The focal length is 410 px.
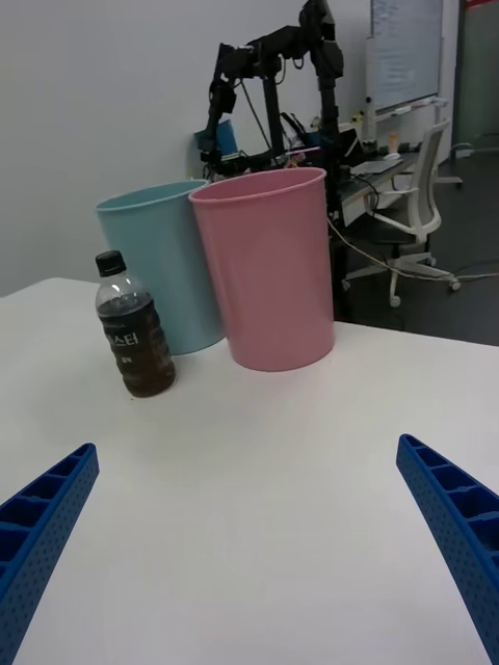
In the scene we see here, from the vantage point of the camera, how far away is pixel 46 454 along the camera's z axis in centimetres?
45.8

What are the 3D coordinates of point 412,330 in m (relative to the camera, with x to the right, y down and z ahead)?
(0.850, -0.025, 2.071)

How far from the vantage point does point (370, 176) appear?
2.171 metres

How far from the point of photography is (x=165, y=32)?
1842mm

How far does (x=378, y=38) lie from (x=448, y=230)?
1496 millimetres

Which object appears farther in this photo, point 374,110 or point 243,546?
point 374,110

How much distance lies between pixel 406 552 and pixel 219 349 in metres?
0.369

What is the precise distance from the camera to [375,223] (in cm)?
231.7

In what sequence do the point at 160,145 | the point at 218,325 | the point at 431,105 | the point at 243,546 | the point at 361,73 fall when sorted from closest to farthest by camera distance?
the point at 243,546, the point at 218,325, the point at 160,145, the point at 361,73, the point at 431,105

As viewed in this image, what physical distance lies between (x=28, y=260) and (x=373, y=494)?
5.171 ft

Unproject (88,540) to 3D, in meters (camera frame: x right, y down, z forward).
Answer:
(-0.134, 0.176, 0.347)

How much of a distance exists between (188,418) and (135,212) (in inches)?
10.14

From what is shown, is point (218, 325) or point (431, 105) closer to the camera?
point (218, 325)

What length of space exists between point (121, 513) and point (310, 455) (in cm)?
18.2

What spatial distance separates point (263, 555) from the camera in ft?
1.015

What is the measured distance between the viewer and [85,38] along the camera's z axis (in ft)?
5.144

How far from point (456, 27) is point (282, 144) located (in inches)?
236.72

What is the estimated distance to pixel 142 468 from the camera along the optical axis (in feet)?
1.357

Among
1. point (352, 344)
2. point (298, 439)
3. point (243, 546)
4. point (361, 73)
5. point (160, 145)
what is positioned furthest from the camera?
point (361, 73)

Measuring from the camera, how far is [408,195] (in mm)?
2132

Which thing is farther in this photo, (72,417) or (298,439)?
(72,417)

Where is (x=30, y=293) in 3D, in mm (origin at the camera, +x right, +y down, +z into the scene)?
(-531, -105, 1003)

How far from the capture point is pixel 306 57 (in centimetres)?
271.0
